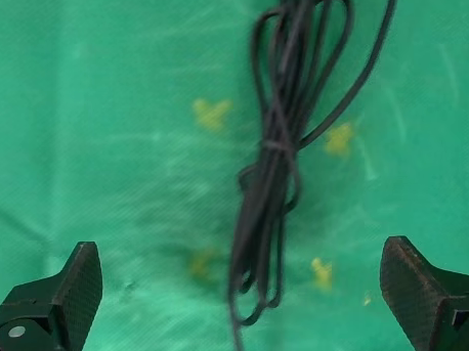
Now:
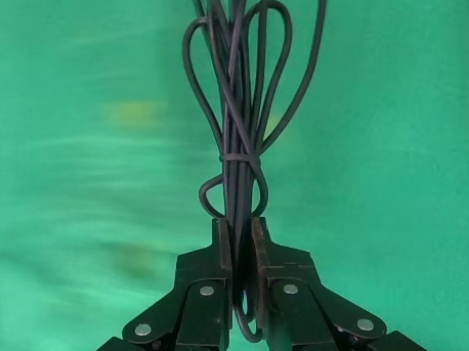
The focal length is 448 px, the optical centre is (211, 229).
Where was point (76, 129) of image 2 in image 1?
[152, 124]
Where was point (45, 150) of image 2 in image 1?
[118, 144]
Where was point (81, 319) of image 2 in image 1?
[136, 324]
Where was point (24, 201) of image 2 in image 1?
[90, 196]
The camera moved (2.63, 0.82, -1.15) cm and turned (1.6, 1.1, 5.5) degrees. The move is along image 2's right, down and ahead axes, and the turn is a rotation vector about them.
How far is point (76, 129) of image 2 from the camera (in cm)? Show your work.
Same point in image 1: (152, 124)
Lens distortion: small
Corrected for the turn = (152, 124) rotated by (-1.6, -1.1, -5.5) degrees = (134, 143)
Shift in x = 134 - 76 = 58 px
Pixels from centre = 134 - 211 = -77 px
Depth = (focal length · move right - pixels from centre · move ahead) / shift = (448 · 2.63 - (-77) · (-1.15)) / 58 = (1178.24 - 88.55) / 58 = 1089.69 / 58 = 18.8 cm
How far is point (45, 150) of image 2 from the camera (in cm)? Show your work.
Same point in image 1: (118, 144)
Lens distortion: small
Corrected for the turn = (118, 144) rotated by (-1.6, -1.1, -5.5) degrees = (102, 166)
Shift in x = 102 - 45 = 57 px
Pixels from centre = 102 - 211 = -109 px
Depth = (focal length · move right - pixels from centre · move ahead) / shift = (448 · 2.63 - (-109) · (-1.15)) / 57 = (1178.24 - 125.35) / 57 = 1052.89 / 57 = 18.5 cm
